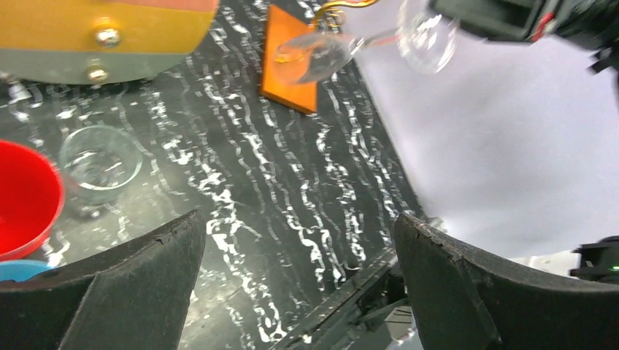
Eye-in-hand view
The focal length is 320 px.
- hmm, the red cup near (31, 180)... left of my hand or right? Tell me briefly.
- Left!
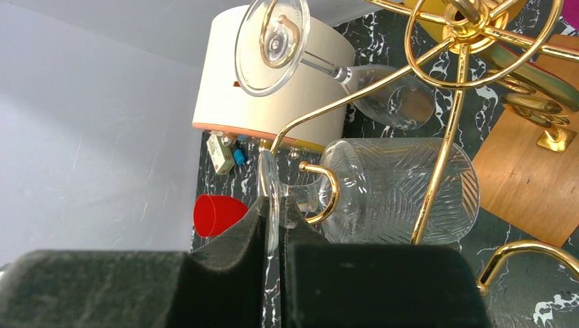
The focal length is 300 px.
- hmm, the red cup near (218, 211)... left of my hand or right? Tell me briefly.
- Left!
